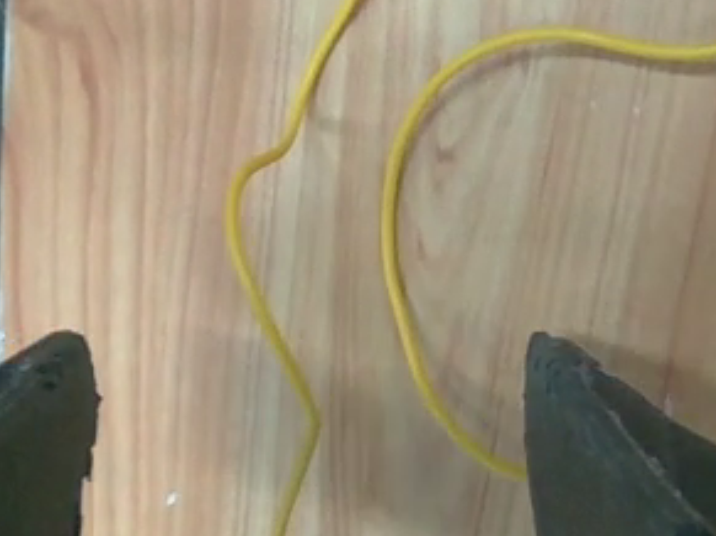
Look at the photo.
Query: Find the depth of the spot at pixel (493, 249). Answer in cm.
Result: 15.8 cm.
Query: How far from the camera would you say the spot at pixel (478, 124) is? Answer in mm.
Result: 155 mm.
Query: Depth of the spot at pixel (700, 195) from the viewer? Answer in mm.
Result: 147 mm.
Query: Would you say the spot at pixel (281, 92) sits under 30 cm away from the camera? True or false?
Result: True.
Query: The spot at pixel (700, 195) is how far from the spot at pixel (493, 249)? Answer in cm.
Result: 3.0 cm.
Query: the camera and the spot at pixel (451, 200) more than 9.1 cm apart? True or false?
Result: True.
